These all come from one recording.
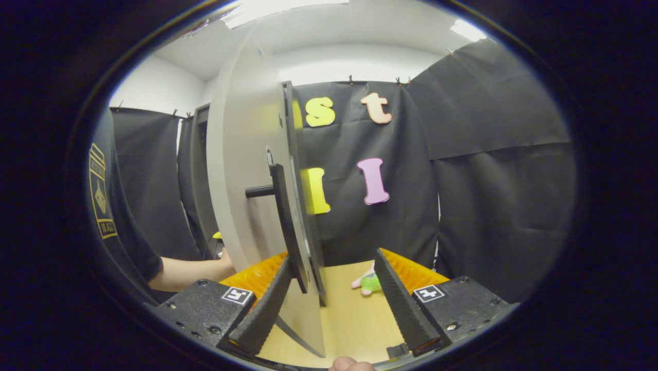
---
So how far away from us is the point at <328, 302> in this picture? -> 56.4 centimeters.
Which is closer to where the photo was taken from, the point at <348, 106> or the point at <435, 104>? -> The point at <435, 104>.
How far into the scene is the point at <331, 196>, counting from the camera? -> 106.4 centimeters.
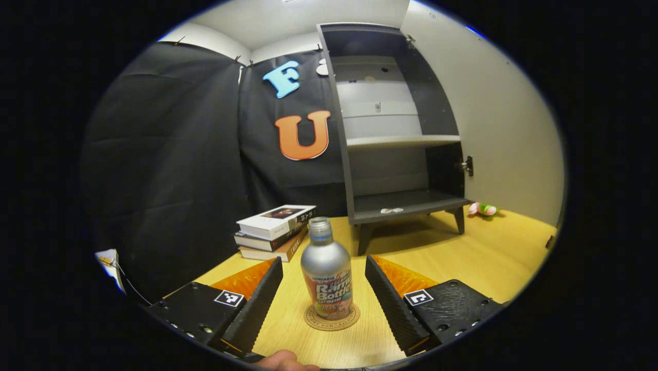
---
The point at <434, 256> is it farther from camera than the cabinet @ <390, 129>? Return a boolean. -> False
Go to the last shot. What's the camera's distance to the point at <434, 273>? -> 14.2 centimeters.
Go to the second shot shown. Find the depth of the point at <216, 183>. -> 36.5 centimeters.
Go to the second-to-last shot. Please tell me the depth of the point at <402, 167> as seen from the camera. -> 103.2 centimeters.
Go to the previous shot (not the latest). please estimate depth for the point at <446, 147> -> 80.0 centimeters.
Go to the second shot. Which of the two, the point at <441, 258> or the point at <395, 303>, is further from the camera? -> The point at <441, 258>.
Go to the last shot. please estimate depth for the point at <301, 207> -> 32.0 centimeters.
